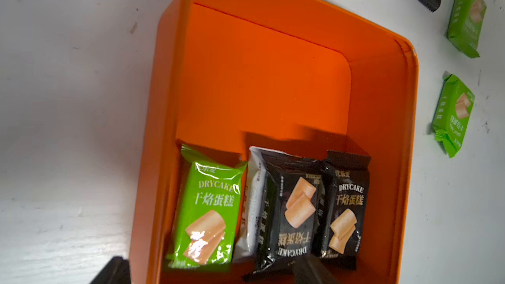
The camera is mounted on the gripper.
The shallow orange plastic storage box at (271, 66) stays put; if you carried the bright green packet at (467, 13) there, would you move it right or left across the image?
Left
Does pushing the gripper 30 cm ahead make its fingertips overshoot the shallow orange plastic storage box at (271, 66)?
Yes
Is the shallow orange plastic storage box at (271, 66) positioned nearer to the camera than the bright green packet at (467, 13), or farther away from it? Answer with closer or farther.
Closer
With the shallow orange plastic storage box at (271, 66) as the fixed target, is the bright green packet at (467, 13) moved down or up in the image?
Down
